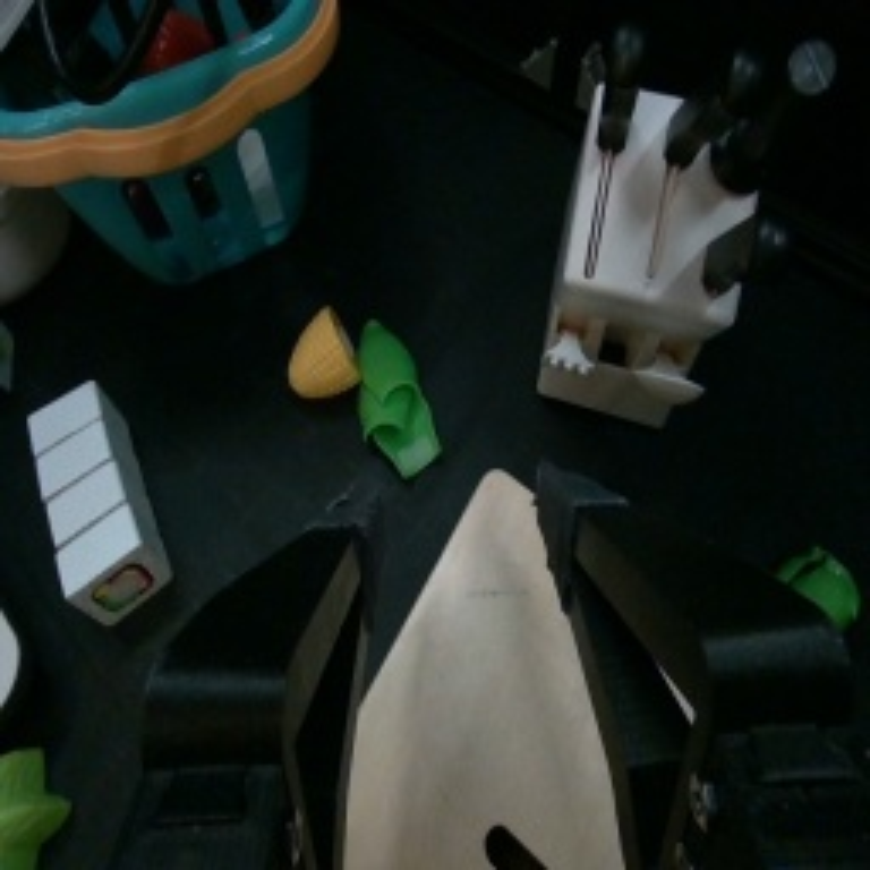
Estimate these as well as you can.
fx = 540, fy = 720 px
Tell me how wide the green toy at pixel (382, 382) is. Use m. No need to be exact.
roughly 0.04m
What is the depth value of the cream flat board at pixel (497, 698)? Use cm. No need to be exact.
roughly 16cm
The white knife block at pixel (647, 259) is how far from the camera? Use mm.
roughly 219mm
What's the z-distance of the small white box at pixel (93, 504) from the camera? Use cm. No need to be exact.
roughly 26cm
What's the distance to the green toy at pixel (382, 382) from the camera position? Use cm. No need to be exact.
roughly 30cm
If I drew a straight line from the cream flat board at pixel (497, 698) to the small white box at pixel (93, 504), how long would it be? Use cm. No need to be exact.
roughly 22cm
